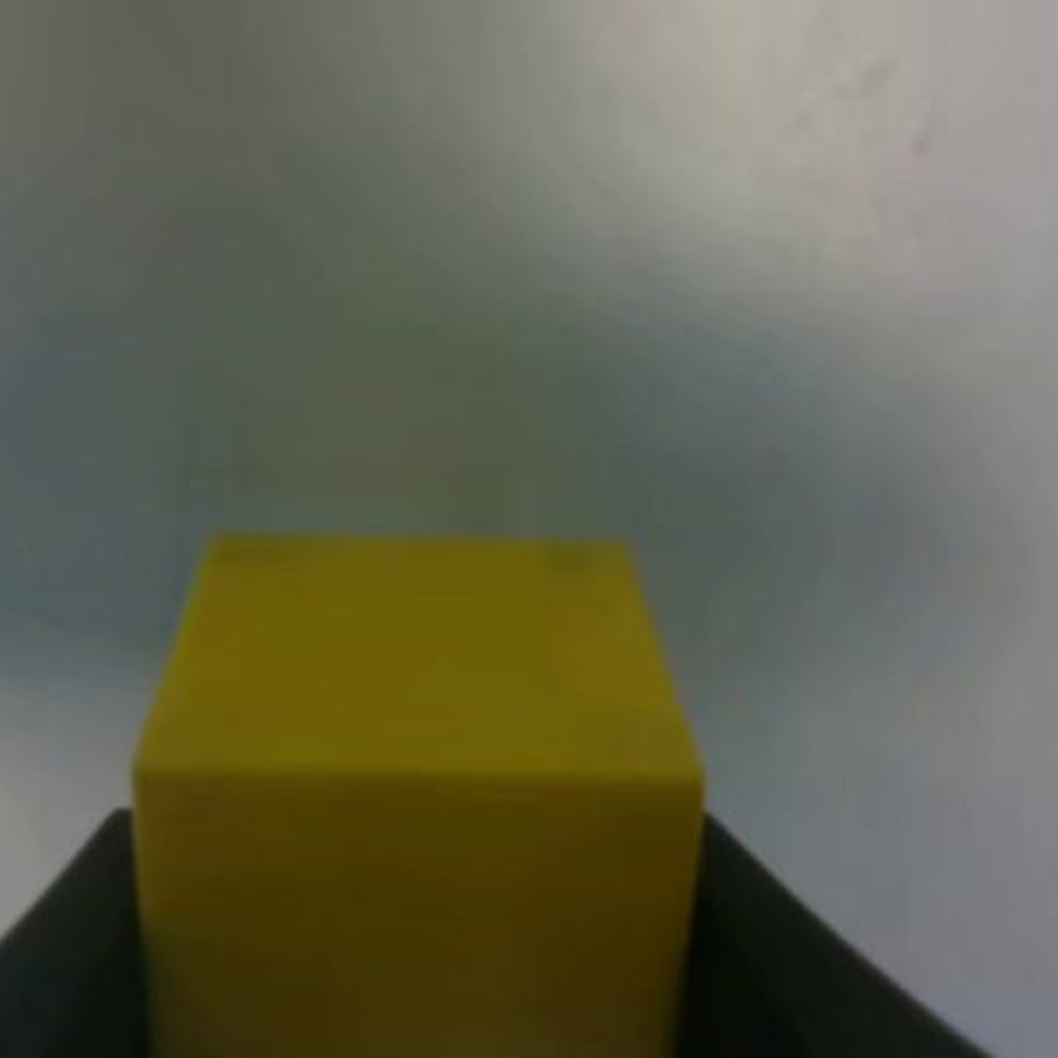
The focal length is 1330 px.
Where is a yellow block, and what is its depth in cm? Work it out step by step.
Position in the image: (422, 781)
Edge pixels: (135, 797), (702, 797)
Apparent size = 702 − 135 = 567 px
Actual size ≈ 4.1 cm
Depth = focal length × actual size ÷ apparent size = 1330 × 4.1 ÷ 567 = 9.6 cm
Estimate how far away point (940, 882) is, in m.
0.17
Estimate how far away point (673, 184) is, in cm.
13.7
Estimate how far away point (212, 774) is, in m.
0.10
